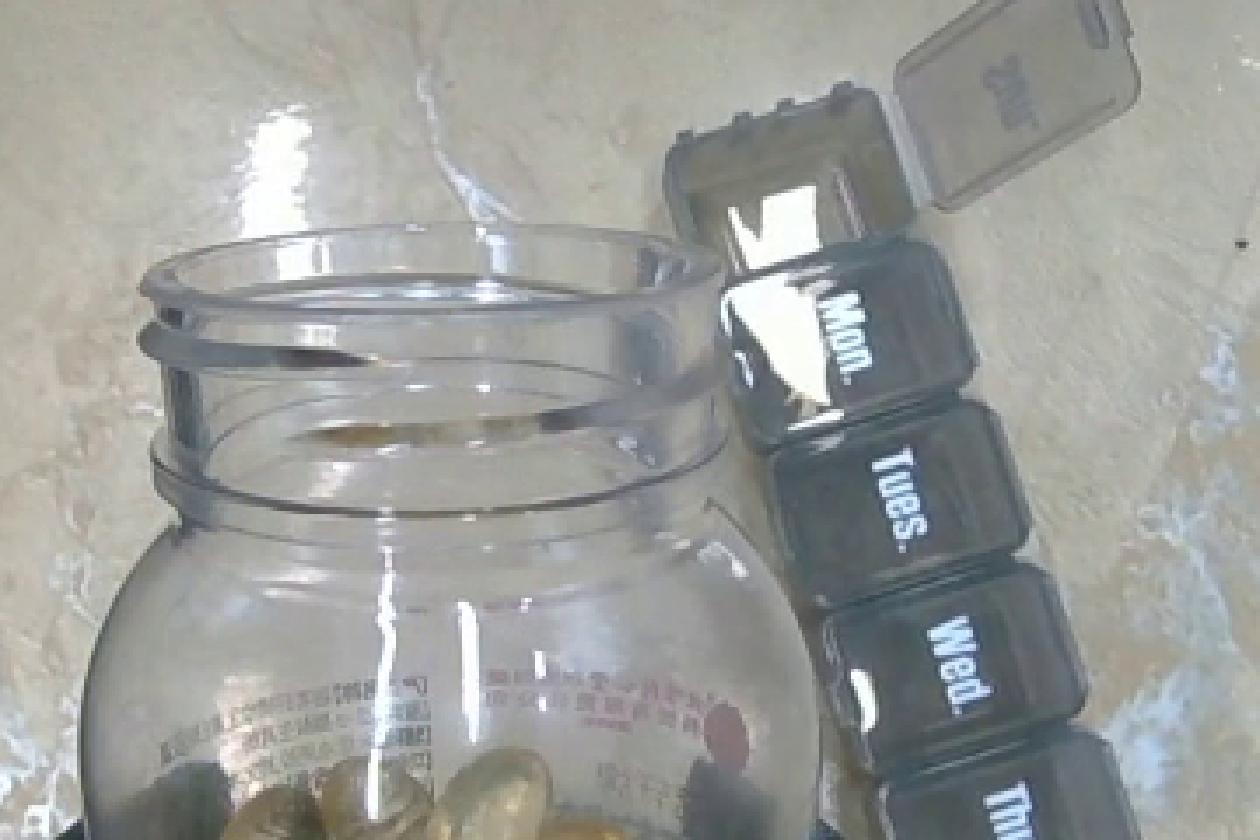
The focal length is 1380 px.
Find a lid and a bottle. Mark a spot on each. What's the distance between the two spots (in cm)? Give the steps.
Lid: at (1027, 71), depth ≈ 21.0 cm
Bottle: at (453, 719), depth ≈ 8.0 cm
Gap across the image ≈ 12.4 cm
Depth gap = 21.0 - 8.0 = 13.0 cm
Straight-line distance = √(gap across the image² + depth gap²) = √(12.4² + 13.0²) = 18.0 cm
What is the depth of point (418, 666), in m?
0.080
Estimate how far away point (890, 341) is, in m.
0.227
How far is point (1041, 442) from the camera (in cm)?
24.7
